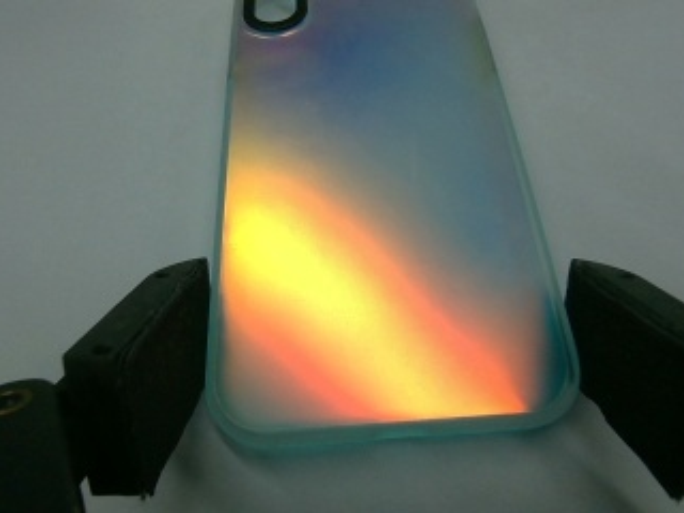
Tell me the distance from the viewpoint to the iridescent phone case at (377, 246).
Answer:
9.9 cm
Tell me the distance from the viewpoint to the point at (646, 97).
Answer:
13.6 cm
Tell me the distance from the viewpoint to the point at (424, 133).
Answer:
11.3 cm
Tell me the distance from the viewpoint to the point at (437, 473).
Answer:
8.3 cm
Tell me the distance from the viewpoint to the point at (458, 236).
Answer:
9.9 cm
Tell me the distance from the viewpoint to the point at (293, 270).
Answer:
9.8 cm
